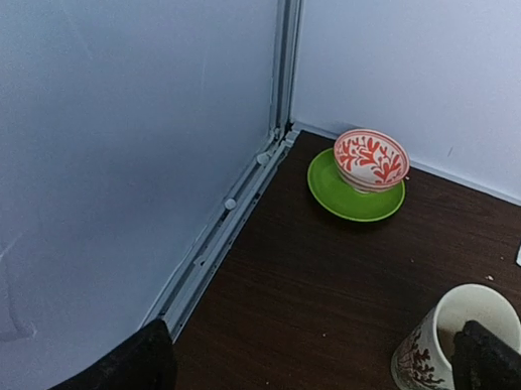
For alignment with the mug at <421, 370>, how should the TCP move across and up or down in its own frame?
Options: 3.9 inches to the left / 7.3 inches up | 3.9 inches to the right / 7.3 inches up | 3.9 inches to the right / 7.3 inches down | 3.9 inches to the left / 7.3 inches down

3.9 inches to the right / 7.3 inches down

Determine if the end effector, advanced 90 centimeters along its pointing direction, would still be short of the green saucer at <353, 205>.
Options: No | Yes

No

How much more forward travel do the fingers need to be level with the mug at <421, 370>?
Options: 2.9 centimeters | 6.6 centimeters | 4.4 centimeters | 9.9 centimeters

9.9 centimeters

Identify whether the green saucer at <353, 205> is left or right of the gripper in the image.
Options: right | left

right

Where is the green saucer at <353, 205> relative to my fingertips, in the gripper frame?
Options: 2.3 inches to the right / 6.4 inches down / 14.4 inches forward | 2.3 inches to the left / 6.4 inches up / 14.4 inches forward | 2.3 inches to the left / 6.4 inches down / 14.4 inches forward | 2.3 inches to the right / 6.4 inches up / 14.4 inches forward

2.3 inches to the right / 6.4 inches down / 14.4 inches forward

